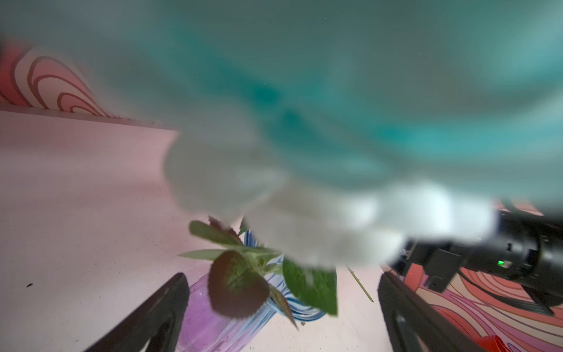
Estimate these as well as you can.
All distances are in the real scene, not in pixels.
Question: Quick check: how far is the spot at pixel (491, 324) from the spot at pixel (99, 159)?
Answer: 1.006 metres

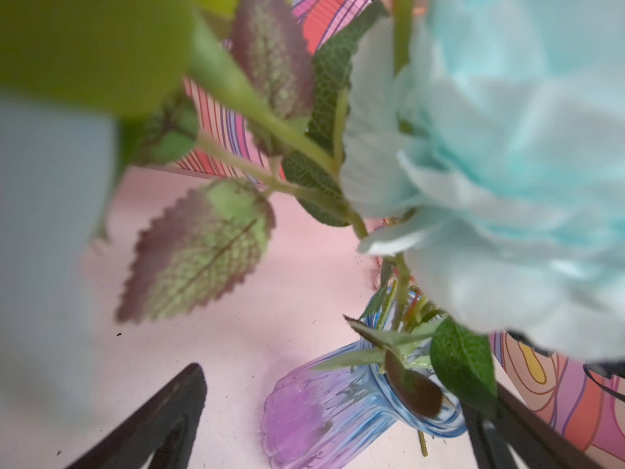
Question: Quick check: how far is the spot at pixel (621, 432) from the spot at pixel (479, 439)?
Answer: 0.749 metres

